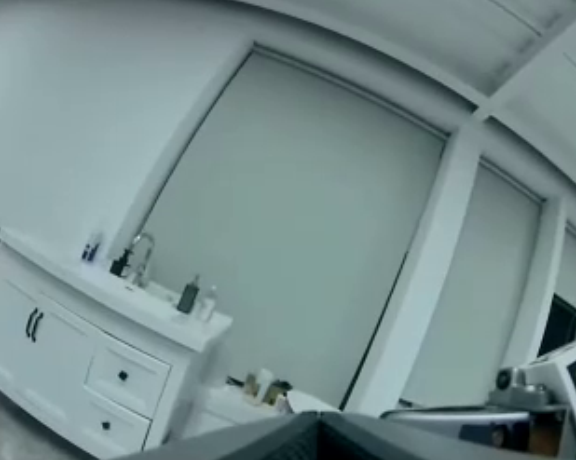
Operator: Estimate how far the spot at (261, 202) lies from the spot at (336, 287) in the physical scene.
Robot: The distance from the spot at (336, 287) to the spot at (261, 202) is 0.69 meters.
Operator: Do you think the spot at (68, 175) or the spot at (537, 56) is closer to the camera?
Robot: Looking at the spot at (68, 175) and the spot at (537, 56), the camera sits closer to the spot at (537, 56).
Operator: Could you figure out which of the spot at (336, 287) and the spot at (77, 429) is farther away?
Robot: Out of the spot at (336, 287) and the spot at (77, 429), the one further from the camera is the spot at (336, 287).
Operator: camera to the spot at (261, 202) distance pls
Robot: The spot at (261, 202) has a depth from the camera of 1.72 meters.
